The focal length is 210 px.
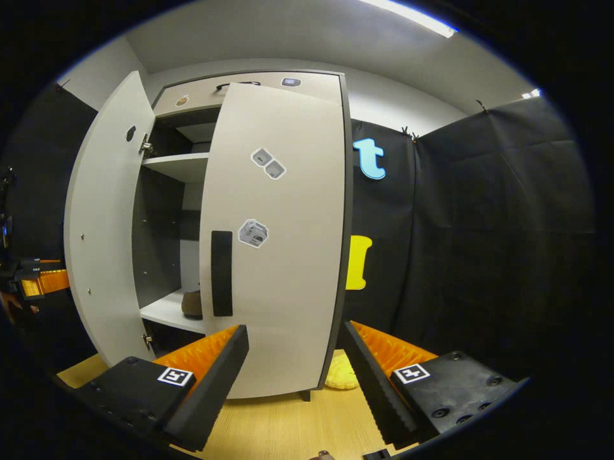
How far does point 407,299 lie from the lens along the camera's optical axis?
107.4 cm

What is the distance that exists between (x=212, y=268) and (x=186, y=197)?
1.576ft

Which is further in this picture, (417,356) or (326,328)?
(326,328)

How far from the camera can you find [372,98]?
123.9cm

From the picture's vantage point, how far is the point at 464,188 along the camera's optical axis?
0.811 m

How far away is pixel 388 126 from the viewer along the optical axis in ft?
3.979

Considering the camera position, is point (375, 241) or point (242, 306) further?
point (375, 241)

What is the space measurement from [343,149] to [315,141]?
0.210 ft

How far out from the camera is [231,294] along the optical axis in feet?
1.089

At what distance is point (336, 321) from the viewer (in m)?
0.404

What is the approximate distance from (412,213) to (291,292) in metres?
1.072

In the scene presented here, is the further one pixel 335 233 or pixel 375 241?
pixel 375 241

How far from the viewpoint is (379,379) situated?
2.61 inches

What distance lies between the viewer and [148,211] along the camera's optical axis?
442 millimetres

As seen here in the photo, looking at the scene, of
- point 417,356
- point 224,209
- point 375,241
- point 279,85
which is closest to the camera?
point 417,356

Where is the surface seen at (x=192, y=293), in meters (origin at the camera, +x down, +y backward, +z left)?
(0.182, -0.436, 0.288)

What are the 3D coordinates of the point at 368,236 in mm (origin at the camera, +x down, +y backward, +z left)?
(37, -1108, -342)

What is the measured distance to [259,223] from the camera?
351 millimetres

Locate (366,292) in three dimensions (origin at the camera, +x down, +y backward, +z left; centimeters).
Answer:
(40.5, -110.4, -35.2)

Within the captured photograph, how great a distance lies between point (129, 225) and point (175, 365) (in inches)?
18.37

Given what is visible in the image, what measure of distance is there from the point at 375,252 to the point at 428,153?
2.622 ft

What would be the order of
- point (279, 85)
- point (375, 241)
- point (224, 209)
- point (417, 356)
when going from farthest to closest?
point (375, 241)
point (279, 85)
point (224, 209)
point (417, 356)

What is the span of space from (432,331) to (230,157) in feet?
4.135
